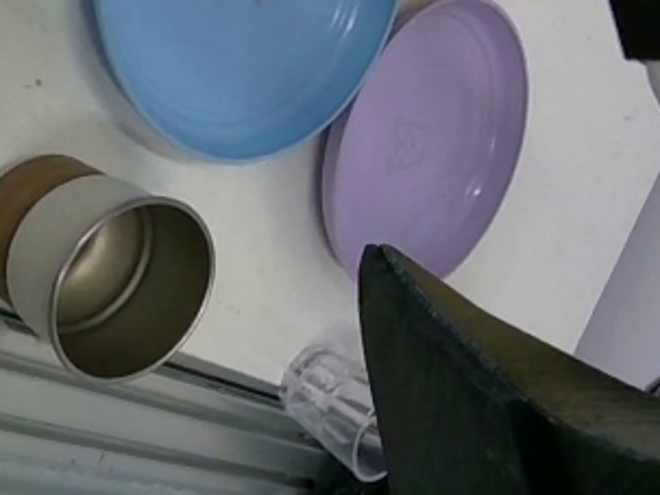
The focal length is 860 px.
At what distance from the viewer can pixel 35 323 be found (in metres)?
0.315

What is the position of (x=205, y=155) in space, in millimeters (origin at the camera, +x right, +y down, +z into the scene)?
(-60, -44, 405)

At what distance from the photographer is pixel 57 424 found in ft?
1.414

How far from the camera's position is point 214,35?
0.412m

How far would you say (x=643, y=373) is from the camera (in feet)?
3.003

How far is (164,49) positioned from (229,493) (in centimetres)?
30.1

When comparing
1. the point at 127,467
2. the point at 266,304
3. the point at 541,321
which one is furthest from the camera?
the point at 541,321

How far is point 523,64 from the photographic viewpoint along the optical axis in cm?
59.4

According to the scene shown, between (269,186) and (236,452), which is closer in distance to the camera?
(269,186)

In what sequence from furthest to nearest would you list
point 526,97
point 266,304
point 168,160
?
1. point 526,97
2. point 266,304
3. point 168,160

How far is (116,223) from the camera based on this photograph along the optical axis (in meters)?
0.369

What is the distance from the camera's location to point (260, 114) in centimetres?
44.5

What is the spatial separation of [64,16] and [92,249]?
0.340 feet

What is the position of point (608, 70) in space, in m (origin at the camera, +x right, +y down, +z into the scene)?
(0.235, -0.152, 0.753)

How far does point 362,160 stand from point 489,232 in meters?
0.195

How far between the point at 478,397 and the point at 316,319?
475mm

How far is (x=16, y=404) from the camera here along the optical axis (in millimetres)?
406

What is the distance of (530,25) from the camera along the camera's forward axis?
634mm

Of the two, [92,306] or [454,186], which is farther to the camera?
[454,186]

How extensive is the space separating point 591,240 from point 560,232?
71 millimetres

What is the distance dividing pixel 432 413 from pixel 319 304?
452 mm

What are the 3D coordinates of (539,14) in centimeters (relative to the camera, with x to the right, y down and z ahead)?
(15.2, -17.2, 63.8)

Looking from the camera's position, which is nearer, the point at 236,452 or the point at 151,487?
the point at 151,487
